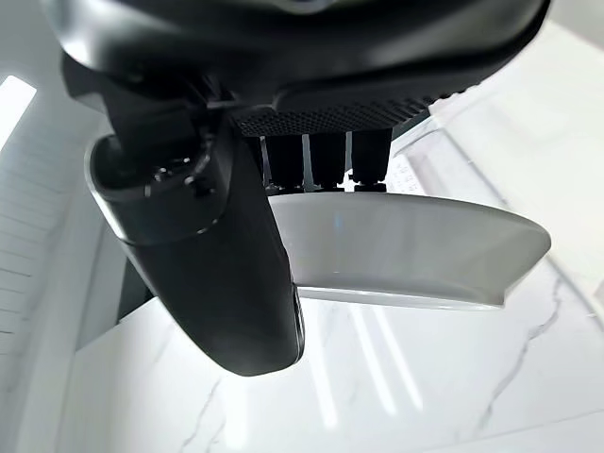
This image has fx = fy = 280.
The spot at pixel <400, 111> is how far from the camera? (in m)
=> 0.073
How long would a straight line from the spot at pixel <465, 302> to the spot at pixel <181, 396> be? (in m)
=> 1.239
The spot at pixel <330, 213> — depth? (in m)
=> 0.118
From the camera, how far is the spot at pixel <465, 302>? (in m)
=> 0.134
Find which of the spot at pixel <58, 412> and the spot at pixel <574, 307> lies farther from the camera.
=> spot at pixel <58, 412>
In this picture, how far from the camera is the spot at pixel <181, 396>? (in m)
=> 1.082
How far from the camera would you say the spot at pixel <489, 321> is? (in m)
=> 0.658
